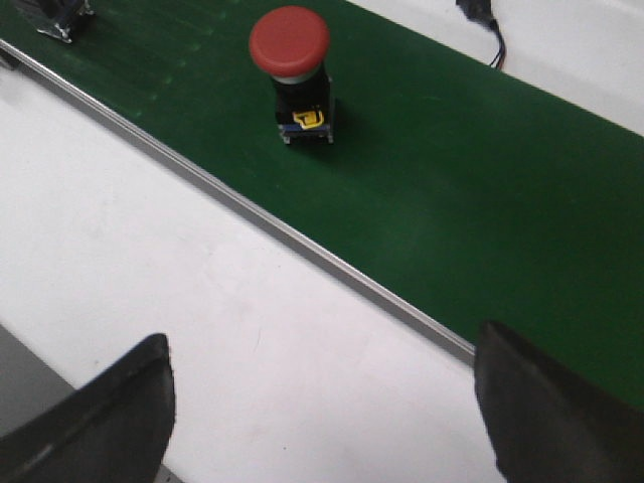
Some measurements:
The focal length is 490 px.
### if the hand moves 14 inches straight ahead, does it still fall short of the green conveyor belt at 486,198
no

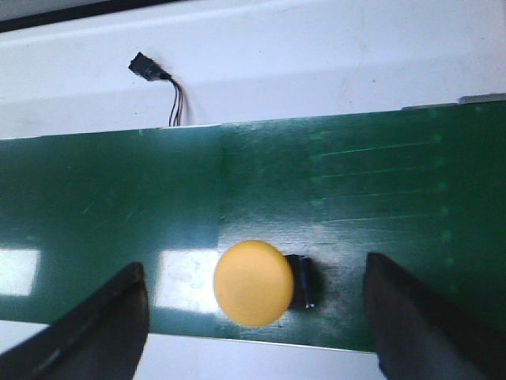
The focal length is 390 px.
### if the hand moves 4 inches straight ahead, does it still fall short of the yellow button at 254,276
no

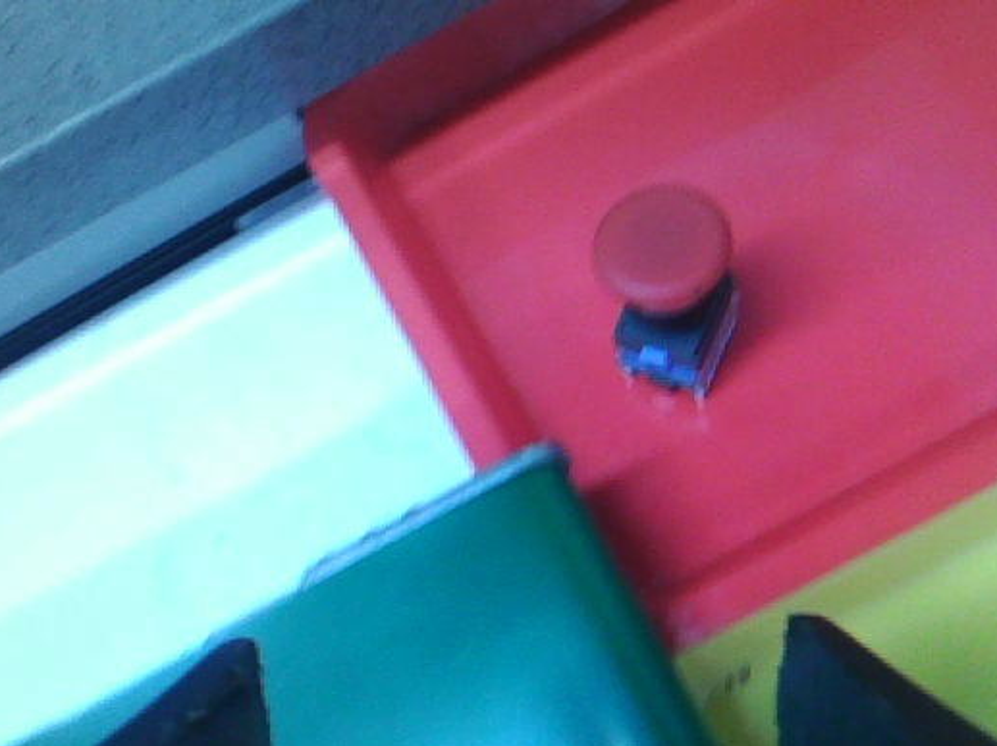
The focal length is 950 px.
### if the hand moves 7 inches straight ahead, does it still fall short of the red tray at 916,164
yes

